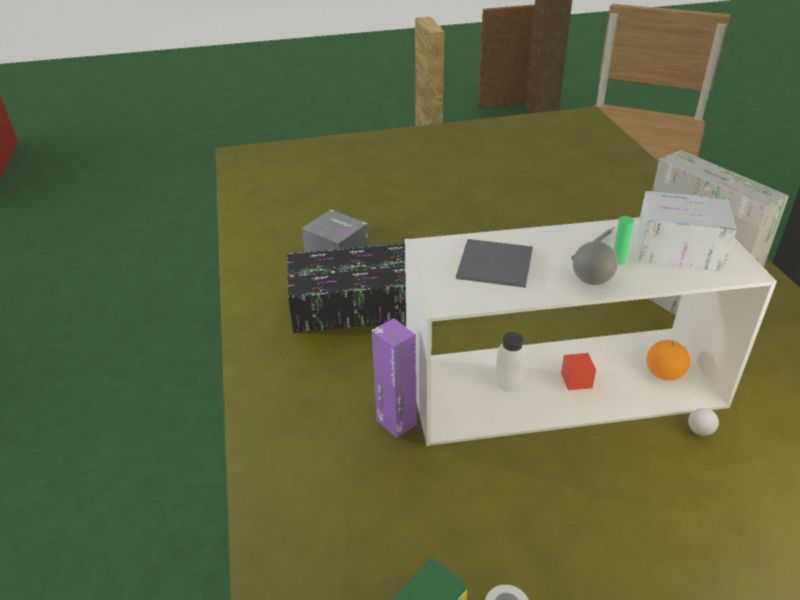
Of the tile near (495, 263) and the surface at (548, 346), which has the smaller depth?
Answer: The tile near (495, 263)
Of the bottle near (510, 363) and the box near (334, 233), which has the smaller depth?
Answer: The bottle
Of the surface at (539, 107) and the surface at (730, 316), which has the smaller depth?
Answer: The surface at (730, 316)
